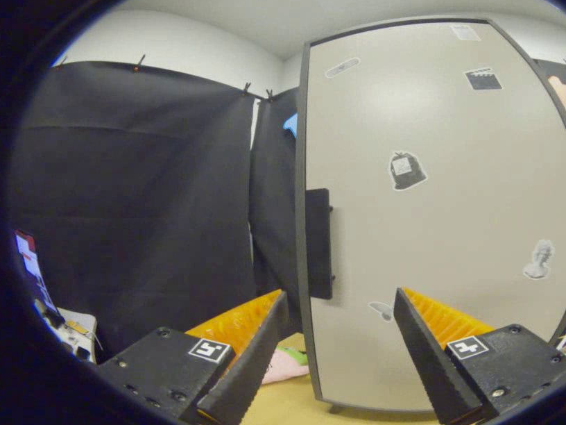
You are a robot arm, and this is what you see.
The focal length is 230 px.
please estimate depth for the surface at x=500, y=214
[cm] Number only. 14.2
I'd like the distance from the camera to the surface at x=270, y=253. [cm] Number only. 114.4
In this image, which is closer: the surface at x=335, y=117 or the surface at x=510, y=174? surface at x=510, y=174
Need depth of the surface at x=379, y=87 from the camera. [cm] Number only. 23.7
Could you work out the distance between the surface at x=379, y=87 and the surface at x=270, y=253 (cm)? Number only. 102.7
